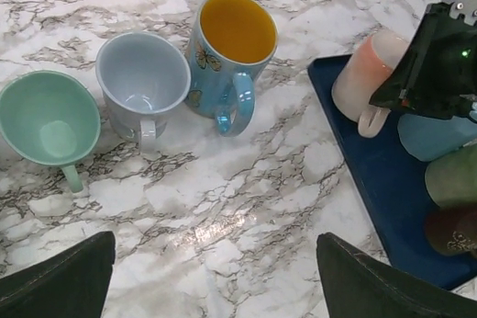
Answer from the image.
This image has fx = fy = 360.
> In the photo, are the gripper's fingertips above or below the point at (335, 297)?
Above.
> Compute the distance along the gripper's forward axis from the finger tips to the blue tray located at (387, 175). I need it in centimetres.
26.6
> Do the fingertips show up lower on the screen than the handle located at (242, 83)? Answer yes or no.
Yes.
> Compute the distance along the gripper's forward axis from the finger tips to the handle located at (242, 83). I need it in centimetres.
22.5
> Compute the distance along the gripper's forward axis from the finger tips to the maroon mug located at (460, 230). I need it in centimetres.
17.6
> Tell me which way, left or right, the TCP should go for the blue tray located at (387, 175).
right
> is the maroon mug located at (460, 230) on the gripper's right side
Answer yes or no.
Yes.
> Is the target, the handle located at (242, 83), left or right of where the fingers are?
right
